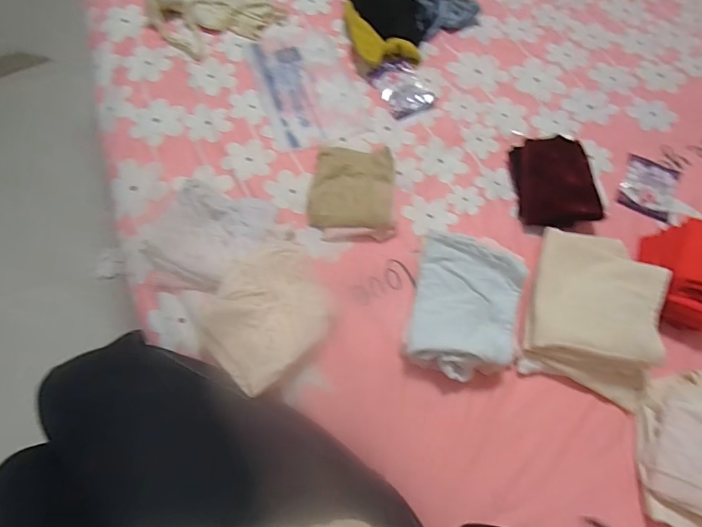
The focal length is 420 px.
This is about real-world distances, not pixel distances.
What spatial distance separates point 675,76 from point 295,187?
0.681 meters

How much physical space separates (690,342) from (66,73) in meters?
2.228

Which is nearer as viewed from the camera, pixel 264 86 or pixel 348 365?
pixel 348 365

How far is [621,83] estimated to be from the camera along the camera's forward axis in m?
0.726

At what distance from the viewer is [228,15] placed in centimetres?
75.0

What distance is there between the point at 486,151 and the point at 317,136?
271mm

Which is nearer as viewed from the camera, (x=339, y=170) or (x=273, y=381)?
(x=273, y=381)

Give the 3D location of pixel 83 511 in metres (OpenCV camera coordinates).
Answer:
(-0.271, 0.251, 0.425)

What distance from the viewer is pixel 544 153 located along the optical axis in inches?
23.19

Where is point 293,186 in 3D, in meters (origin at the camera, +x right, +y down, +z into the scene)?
(-0.086, -0.114, 0.622)

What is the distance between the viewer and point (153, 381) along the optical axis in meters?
0.510

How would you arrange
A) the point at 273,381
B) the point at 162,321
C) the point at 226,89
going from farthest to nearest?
1. the point at 226,89
2. the point at 162,321
3. the point at 273,381

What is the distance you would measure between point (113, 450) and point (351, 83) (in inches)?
24.44

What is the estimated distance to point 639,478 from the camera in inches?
18.36

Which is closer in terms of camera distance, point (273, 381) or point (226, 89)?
point (273, 381)

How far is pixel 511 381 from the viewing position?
0.524 meters

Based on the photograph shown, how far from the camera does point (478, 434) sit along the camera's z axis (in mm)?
513

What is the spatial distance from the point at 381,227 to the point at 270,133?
0.250 m

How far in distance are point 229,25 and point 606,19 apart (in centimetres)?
69.1

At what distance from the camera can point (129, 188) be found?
615mm

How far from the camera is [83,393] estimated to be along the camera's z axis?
48.1 cm

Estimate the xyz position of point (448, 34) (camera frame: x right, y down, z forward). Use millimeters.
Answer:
(177, -417, 764)

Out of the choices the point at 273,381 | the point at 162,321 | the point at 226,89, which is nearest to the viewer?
the point at 273,381
